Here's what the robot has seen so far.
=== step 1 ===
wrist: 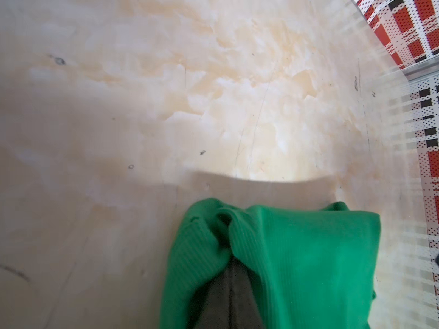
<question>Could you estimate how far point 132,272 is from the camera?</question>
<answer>approximately 9.1 cm</answer>
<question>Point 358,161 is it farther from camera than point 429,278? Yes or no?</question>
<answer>no</answer>
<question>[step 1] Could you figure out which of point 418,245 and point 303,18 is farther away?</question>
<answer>point 418,245</answer>
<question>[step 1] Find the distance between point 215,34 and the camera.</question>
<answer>approximately 13.2 cm</answer>
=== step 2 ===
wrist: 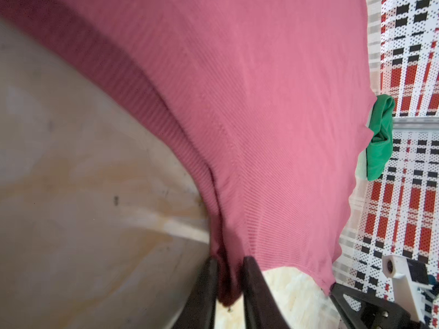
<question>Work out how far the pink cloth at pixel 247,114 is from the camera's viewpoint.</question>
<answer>approximately 9.7 cm</answer>
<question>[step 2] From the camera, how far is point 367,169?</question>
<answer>approximately 53.7 cm</answer>
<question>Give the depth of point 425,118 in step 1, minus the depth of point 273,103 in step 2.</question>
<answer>38.6 cm</answer>
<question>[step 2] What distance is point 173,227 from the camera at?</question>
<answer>approximately 7.9 cm</answer>
